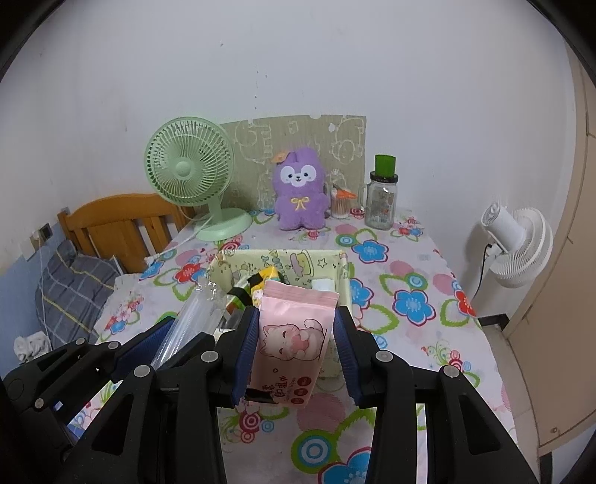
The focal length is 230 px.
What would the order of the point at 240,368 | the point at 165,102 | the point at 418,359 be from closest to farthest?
the point at 240,368 < the point at 418,359 < the point at 165,102

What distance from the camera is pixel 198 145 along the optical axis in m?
0.40

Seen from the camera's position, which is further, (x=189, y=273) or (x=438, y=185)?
(x=438, y=185)

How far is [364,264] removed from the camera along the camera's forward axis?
0.45 meters

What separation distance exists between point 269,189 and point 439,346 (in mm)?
597

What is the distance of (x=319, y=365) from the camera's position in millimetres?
117

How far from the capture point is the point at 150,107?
0.51 m

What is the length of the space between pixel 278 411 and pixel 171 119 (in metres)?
0.78

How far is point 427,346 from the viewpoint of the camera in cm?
28.1

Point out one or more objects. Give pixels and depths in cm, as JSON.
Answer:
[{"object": "fabric storage box", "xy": [345, 275], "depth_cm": 28.3}, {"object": "purple plush", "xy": [299, 186], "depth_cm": 54.6}, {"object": "pink wipes pack", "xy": [294, 335], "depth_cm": 11.5}, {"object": "flowered bench", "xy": [409, 267], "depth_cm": 43.0}]

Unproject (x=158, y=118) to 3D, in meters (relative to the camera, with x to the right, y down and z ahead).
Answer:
(-0.437, -0.436, 0.537)

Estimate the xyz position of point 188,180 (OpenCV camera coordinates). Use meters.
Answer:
(-0.230, -0.160, 0.434)

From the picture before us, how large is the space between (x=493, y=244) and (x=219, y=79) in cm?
95.9

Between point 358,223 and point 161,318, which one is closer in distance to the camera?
point 161,318

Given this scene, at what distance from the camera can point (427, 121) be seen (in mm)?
496

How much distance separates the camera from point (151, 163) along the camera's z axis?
0.41m

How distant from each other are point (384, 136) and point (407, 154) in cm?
8.8

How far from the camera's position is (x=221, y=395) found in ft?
0.21
